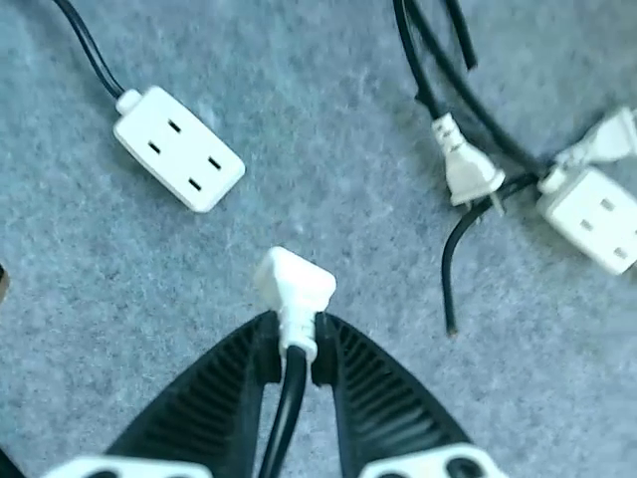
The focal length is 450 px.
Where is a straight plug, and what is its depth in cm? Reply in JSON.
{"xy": [467, 169], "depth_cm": 20.1}
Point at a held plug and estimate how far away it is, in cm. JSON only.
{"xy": [294, 282], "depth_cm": 12.9}
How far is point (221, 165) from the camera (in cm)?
18.6
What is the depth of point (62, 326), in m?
0.200
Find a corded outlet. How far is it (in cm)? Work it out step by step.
Location: (179, 149)
Endpoints: (120, 96), (225, 193)
Span in the image = sqrt((225 - 120)**2 + (193 - 96)**2) = 143 px
Actual span ~ 5.8 cm
Depth = focal length * actual span / span in the image = 450 * 5.8 / 143 = 18.3 cm
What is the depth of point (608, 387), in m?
0.235
